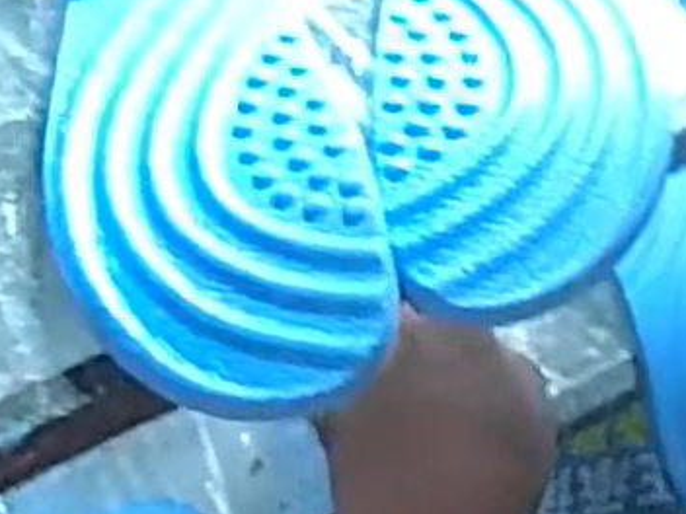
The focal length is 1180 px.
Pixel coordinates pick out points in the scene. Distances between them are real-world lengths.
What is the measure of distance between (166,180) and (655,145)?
0.137 metres

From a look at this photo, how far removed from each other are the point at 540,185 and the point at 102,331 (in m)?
0.121

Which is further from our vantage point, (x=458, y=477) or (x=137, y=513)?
(x=137, y=513)

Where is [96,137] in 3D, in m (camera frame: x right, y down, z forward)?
(-0.070, -0.035, 0.348)

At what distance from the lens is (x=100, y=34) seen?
368 millimetres

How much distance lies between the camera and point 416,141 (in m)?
0.332

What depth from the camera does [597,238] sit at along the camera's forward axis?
31.0 centimetres

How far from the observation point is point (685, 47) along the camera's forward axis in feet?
1.136

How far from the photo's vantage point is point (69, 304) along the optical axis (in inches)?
12.76

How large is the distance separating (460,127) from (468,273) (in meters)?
0.049

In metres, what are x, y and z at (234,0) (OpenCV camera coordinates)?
(-0.034, -0.082, 0.374)

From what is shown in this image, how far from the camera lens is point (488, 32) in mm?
356

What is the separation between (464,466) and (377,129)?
0.152 meters

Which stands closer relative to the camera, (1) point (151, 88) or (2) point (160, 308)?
(2) point (160, 308)

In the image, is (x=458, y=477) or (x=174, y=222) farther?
(x=458, y=477)

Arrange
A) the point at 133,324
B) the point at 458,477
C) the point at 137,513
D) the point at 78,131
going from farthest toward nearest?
the point at 137,513 > the point at 458,477 > the point at 78,131 > the point at 133,324

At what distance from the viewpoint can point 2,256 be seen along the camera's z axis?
1.114ft

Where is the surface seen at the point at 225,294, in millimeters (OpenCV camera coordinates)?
(-30, 9, 311)

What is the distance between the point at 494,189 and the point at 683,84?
0.072 meters

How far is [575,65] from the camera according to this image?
0.342 meters

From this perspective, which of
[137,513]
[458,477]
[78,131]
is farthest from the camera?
[137,513]

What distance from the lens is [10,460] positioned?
1.026 feet

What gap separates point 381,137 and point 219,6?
78 mm
